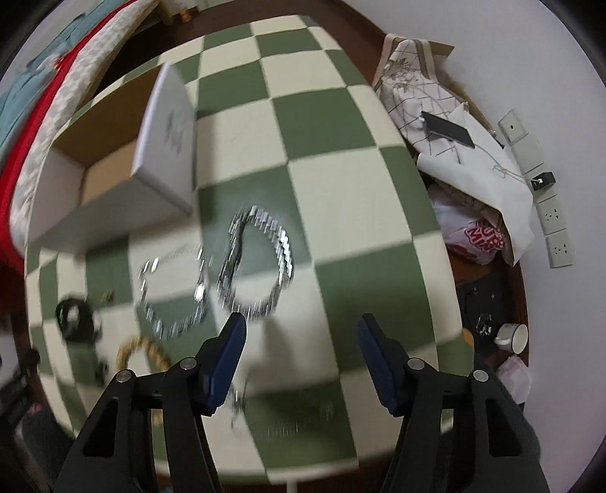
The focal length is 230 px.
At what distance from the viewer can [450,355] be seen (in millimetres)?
139

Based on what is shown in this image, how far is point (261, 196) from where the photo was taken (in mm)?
162

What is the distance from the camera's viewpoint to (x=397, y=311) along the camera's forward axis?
14.7 cm

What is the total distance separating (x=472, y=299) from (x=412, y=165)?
578mm

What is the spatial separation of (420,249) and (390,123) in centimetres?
11.4

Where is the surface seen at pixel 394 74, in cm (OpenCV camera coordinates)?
(24.6, -48.4, 43.6)

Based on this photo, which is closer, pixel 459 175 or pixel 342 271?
pixel 342 271

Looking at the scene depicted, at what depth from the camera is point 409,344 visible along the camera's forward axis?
14.3cm

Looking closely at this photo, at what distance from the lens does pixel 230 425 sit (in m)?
0.137

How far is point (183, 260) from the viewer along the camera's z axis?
6.19 inches

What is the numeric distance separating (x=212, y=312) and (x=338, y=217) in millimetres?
109

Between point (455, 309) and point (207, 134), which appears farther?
point (207, 134)

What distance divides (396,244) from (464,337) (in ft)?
0.314

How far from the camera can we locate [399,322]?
0.145 meters

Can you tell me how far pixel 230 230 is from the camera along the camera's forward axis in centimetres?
15.9

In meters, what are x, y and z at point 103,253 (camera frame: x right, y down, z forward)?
(-0.187, -0.004, 0.162)

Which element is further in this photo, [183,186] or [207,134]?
[207,134]

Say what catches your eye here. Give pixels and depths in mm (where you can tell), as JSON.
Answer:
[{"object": "checkered table", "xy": [341, 182], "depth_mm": 162}, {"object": "silver bracelet", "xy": [261, 261]}, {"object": "box", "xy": [166, 125], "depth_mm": 120}]
